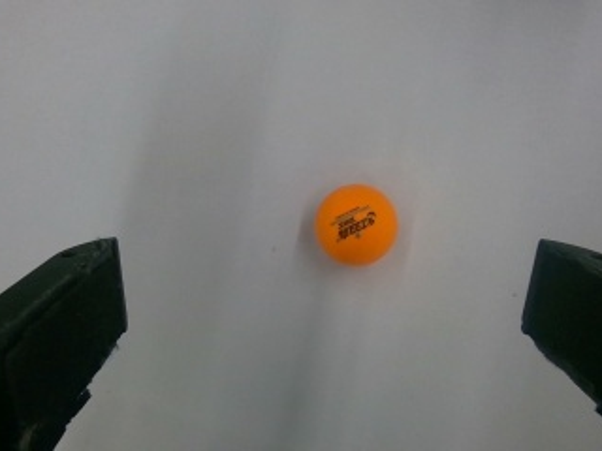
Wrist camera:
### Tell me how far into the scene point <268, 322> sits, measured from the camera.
9 inches

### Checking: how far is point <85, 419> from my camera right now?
9 inches

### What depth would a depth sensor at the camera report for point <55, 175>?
10 inches

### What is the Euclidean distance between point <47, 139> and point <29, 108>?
1 inch

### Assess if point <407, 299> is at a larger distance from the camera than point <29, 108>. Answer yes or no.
no

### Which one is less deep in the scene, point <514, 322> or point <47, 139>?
point <514, 322>

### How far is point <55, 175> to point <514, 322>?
11 inches

